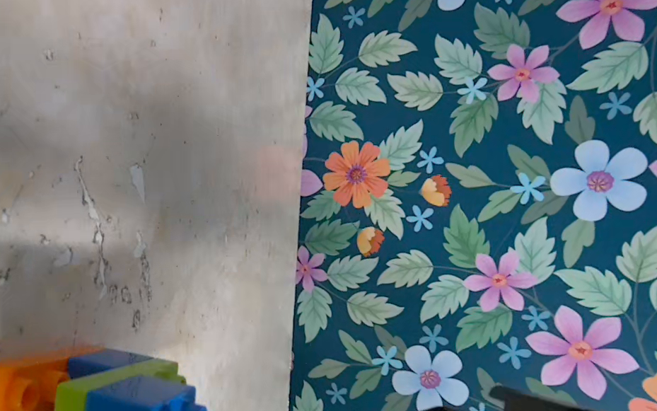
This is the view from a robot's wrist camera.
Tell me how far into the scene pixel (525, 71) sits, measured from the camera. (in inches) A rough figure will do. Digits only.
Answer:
29
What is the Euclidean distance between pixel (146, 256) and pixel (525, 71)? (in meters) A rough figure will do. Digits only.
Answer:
0.63
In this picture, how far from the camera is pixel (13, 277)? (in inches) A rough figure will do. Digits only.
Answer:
5
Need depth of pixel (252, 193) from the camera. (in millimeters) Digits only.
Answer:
421
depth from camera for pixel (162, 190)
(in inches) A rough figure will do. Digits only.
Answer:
9
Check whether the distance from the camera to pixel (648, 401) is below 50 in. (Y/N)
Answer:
Y.
